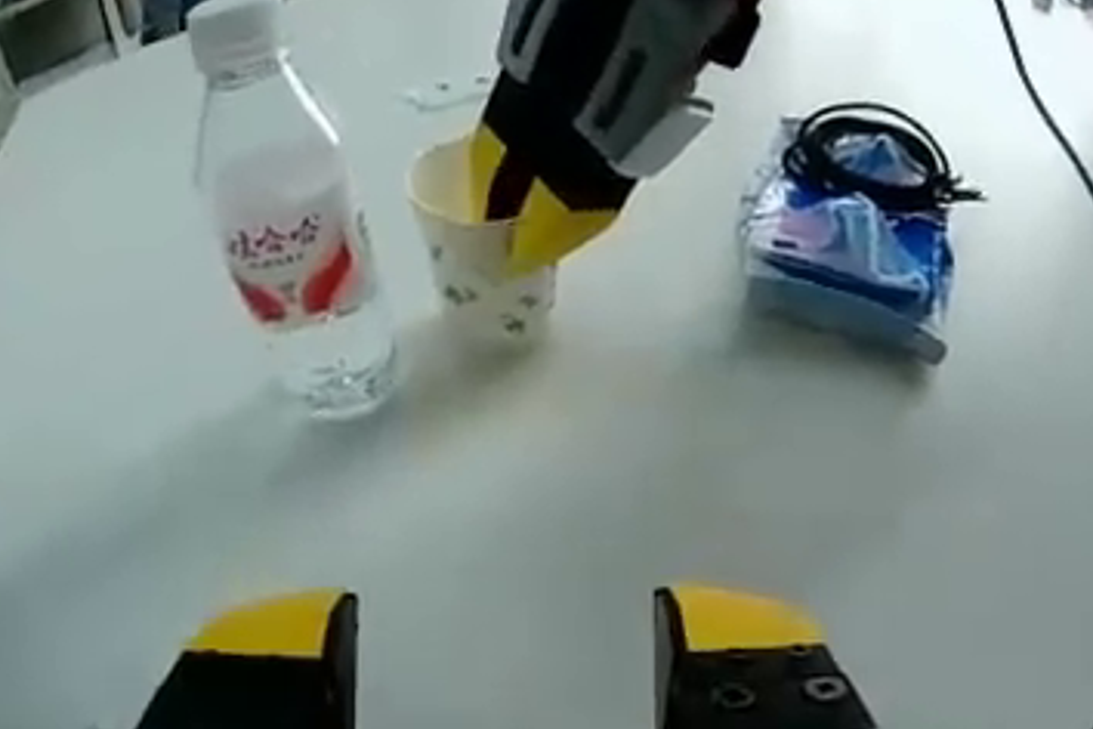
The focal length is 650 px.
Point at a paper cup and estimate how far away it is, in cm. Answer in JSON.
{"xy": [492, 307], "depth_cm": 27.1}
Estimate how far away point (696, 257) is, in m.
0.336
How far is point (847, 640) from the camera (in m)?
0.176
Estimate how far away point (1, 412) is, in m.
0.285
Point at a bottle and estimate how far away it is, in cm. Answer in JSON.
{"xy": [273, 174], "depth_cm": 19.3}
